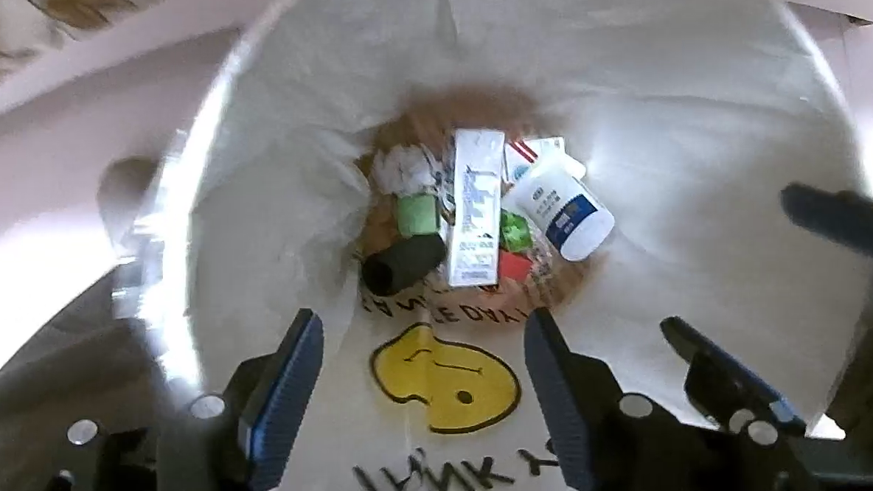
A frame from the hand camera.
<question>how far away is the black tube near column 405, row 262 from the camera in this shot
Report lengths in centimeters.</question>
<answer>I'd estimate 32.0 cm.</answer>
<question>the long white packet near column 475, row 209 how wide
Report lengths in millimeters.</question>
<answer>Around 36 mm across.</answer>
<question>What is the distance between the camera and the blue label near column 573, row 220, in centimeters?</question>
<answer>Looks like 30.5 cm.</answer>
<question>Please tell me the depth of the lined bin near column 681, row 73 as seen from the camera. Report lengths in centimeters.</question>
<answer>That's 17.5 cm.</answer>
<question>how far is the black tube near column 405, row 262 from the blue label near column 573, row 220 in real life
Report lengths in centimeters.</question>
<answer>12.3 cm</answer>
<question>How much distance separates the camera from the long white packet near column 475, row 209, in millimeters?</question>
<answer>Roughly 341 mm.</answer>
